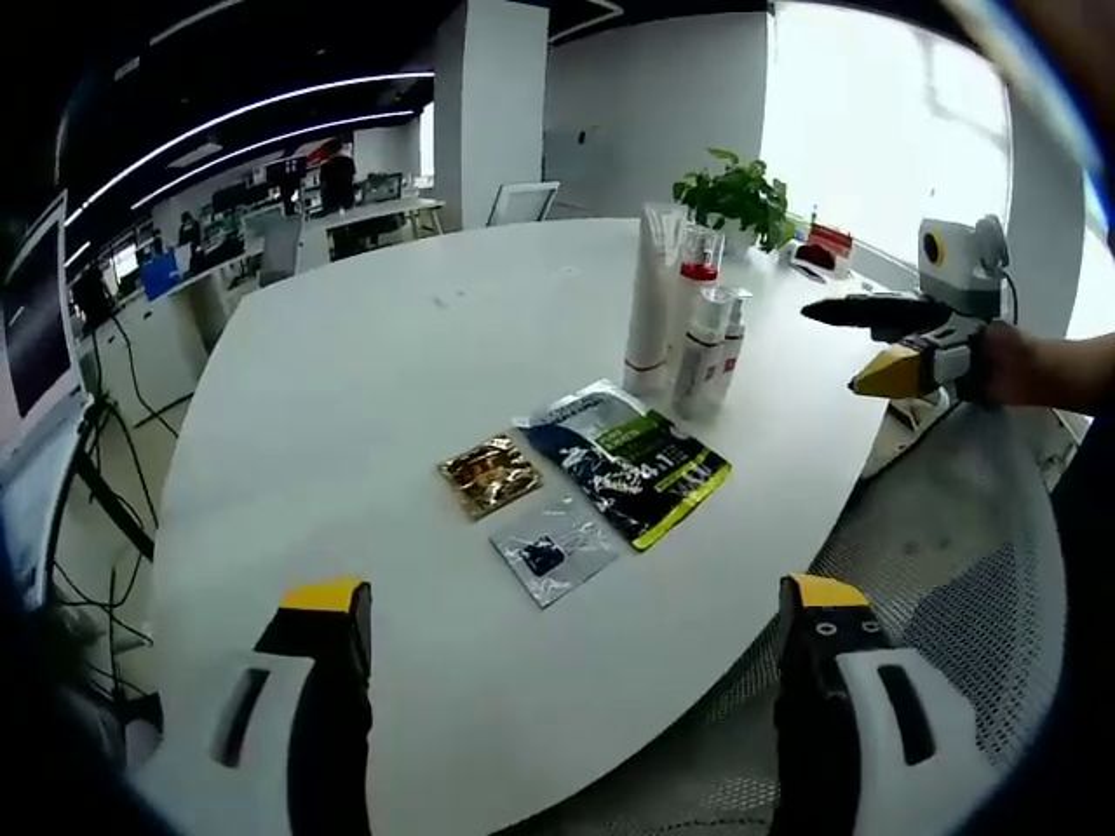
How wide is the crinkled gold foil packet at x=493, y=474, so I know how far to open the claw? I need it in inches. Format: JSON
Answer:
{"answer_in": 2.4}
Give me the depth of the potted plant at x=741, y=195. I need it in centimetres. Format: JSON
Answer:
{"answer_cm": 80.7}
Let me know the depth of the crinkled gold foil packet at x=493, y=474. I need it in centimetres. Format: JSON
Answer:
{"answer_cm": 28.0}
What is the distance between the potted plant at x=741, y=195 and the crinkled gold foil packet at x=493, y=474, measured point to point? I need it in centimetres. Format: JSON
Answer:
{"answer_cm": 100.5}
